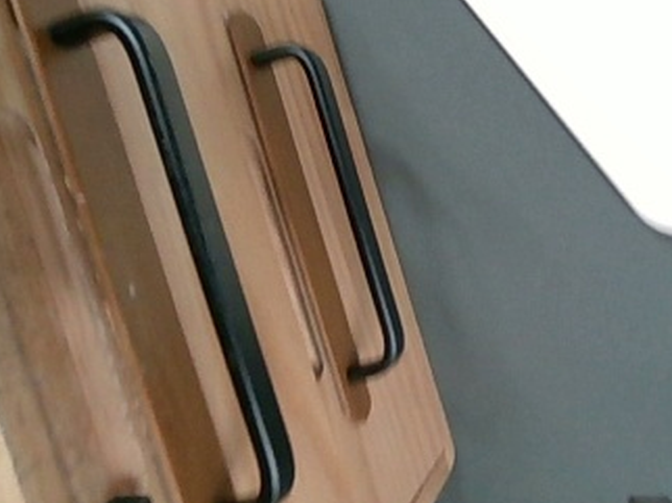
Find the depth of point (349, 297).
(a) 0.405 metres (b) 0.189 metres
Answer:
(a)
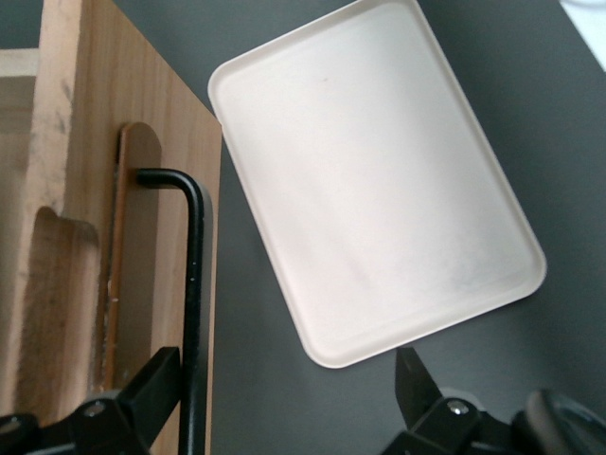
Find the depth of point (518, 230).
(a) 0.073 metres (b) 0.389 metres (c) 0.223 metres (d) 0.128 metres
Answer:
(b)
